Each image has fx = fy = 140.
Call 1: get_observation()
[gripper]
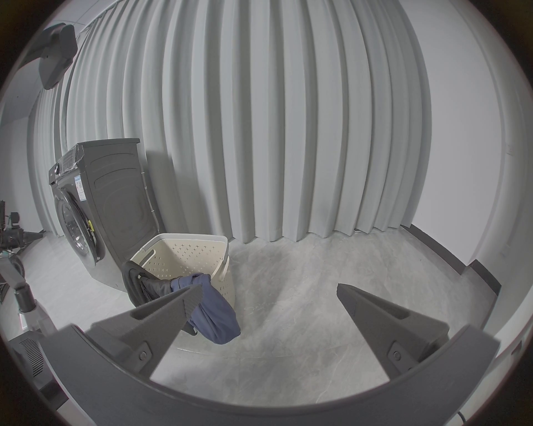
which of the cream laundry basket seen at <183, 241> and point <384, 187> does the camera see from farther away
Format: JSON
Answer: {"result": "point <384, 187>"}
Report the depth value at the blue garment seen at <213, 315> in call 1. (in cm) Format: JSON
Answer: {"result_cm": 35.4}
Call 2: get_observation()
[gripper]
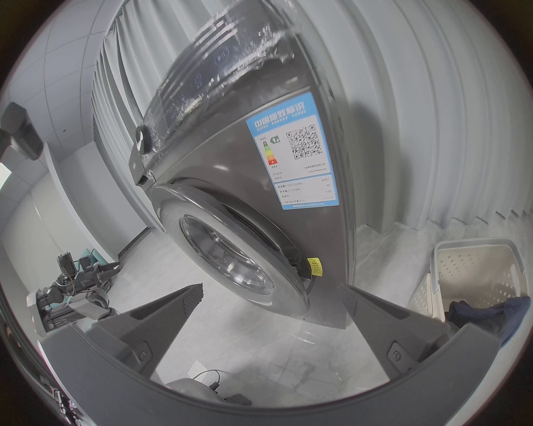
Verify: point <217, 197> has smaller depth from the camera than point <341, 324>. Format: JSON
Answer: {"result": true}
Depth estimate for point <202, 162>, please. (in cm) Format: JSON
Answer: {"result_cm": 18.6}
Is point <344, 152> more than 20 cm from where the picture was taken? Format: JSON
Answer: {"result": false}
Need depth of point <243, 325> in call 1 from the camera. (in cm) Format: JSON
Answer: {"result_cm": 53.5}
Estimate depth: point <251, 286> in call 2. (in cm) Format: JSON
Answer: {"result_cm": 43.1}
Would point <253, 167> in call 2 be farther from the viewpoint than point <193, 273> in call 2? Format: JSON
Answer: {"result": false}
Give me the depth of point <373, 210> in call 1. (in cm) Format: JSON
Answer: {"result_cm": 102.5}
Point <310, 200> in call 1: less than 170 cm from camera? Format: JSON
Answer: {"result": true}
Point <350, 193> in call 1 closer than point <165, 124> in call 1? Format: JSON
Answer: {"result": false}
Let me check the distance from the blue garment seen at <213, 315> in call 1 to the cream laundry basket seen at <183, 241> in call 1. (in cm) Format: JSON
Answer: {"result_cm": 37.1}
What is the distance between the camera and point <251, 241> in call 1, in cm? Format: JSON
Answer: {"result_cm": 112.5}
